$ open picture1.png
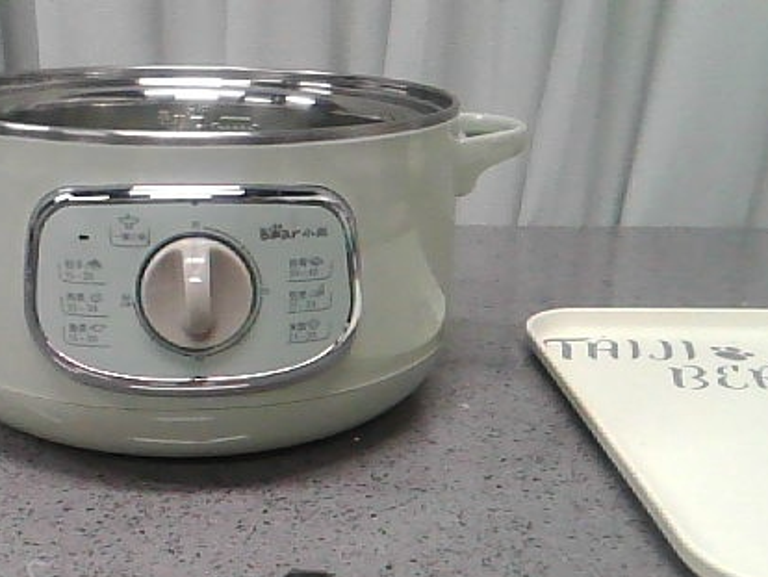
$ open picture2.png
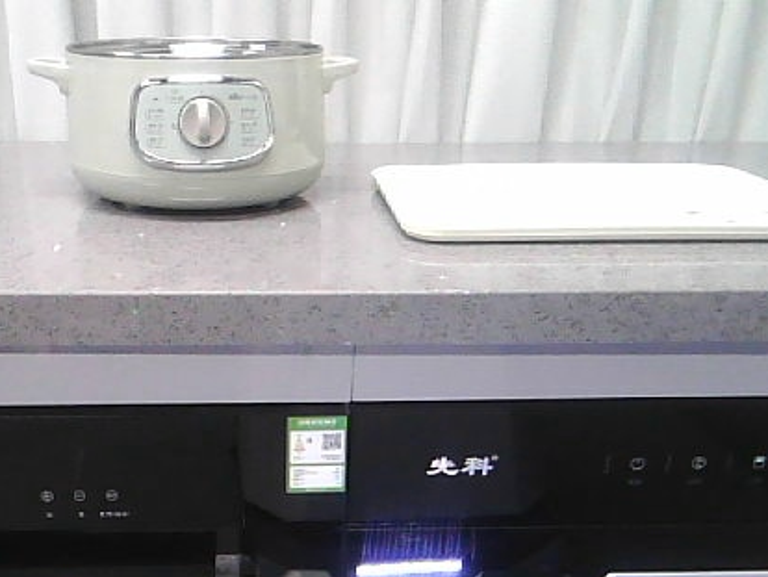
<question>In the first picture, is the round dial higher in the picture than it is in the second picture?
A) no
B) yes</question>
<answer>A</answer>
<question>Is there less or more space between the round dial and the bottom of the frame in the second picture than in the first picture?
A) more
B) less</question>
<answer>A</answer>
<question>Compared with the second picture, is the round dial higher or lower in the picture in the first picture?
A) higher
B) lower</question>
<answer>B</answer>
